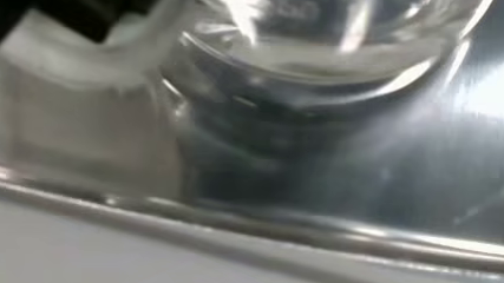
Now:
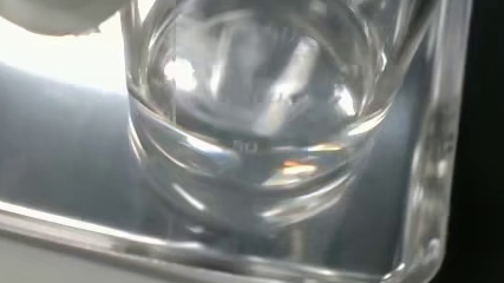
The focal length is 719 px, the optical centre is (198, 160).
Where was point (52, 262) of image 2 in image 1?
[48, 227]
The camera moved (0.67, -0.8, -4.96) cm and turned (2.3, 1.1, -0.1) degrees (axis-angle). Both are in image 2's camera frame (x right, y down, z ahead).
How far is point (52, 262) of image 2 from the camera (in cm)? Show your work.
In image 1: (48, 227)
Lens distortion: small
Corrected for the turn = (48, 227) rotated by (-2.3, -1.1, 0.1) degrees = (33, 256)
Disparity in x = 33 − 52 = -19 px
Pixels from centre = 33 − 198 = -165 px
Depth = (focal length × move right − pixels from centre × move ahead) / disparity = (719 × 0.67 − (-165) × (-4.96)) / (-19) = (481.73 − 818.4) / (-19) = -336.67 / (-19) = 17.7 cm
